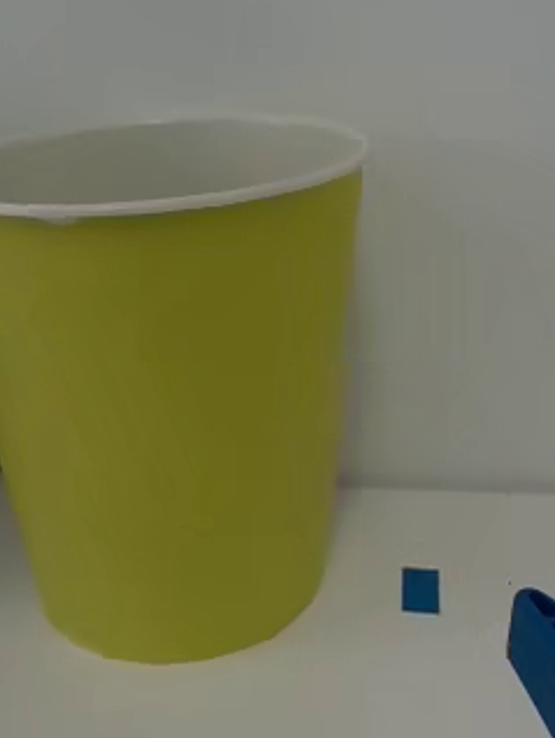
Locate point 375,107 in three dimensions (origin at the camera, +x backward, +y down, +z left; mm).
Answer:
(-498, -140, -51)

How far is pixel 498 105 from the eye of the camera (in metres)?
0.49

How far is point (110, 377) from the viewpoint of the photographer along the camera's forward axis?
360 mm

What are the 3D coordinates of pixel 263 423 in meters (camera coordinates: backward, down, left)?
(-0.395, 0.023, 0.007)

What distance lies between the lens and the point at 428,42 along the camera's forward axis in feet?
1.58

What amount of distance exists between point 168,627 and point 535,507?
250mm

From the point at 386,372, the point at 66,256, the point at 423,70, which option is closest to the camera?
the point at 66,256

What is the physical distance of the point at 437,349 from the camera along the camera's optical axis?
553mm

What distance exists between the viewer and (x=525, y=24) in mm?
473

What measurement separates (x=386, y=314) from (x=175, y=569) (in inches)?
8.40

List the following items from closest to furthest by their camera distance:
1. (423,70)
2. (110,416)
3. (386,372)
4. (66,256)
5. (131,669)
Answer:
1. (66,256)
2. (110,416)
3. (131,669)
4. (423,70)
5. (386,372)

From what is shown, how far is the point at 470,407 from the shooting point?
56.7 centimetres

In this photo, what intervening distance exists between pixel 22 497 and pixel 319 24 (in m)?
0.29

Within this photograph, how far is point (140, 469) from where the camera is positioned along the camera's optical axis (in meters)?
0.38

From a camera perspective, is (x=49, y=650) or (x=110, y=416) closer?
(x=110, y=416)

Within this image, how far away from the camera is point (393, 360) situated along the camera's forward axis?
1.835ft

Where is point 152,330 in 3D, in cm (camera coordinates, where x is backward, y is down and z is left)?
(-34.9, -1.5, 4.8)

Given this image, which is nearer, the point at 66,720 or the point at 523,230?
the point at 66,720

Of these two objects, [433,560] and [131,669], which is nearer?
[131,669]

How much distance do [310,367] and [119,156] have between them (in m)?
0.18

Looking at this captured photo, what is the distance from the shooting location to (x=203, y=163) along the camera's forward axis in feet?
1.65

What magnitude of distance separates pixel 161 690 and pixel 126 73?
1.066 feet

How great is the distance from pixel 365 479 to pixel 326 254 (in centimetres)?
24.6
